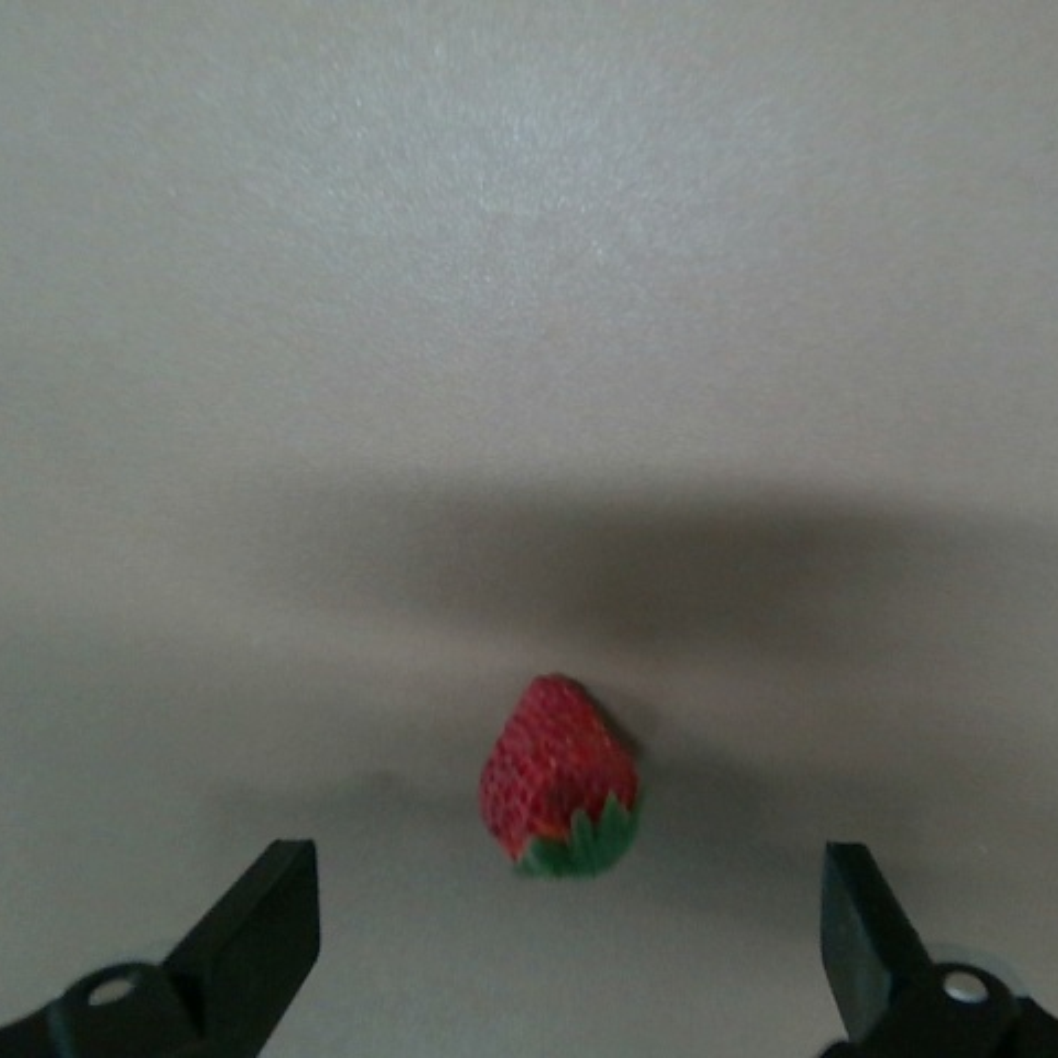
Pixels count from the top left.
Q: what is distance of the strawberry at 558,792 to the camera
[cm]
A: 16.1 cm
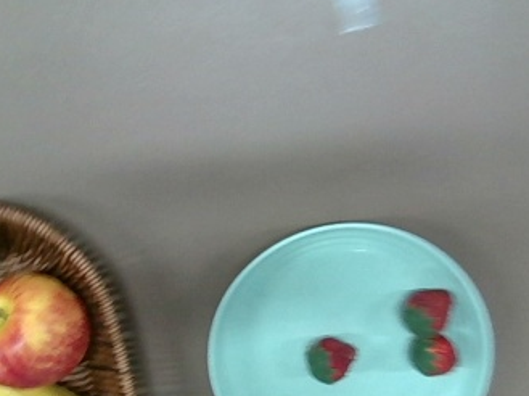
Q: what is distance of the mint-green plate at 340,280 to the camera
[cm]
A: 44.8 cm
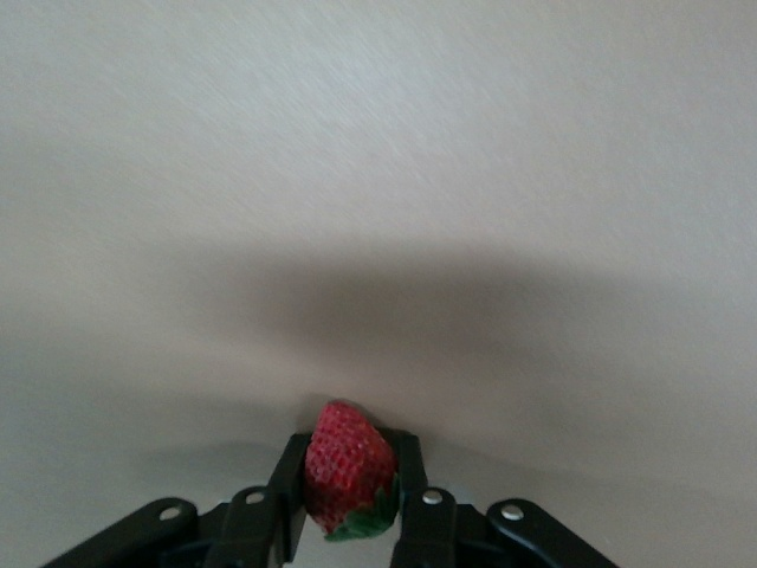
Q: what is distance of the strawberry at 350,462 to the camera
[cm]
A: 13.2 cm
